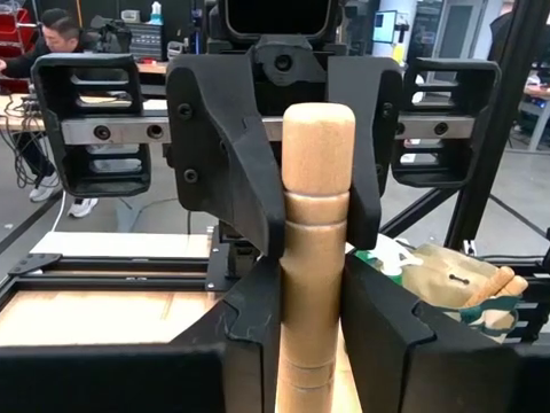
Can you tell how far the wooden handle located at (311, 327) is from the camera? In centimeters, please. Tell me briefly.

Close to 9.7 centimetres.

Need to know how much deeper the spot at (34, 210) is than the spot at (240, 221). In centimeters, please. Tell me briefly.

Approximately 243.3 centimetres.

What's the z-distance of the spot at (181, 288) from the camera? In centimeters, please. Answer in a sentence.

That's 61.5 centimetres.

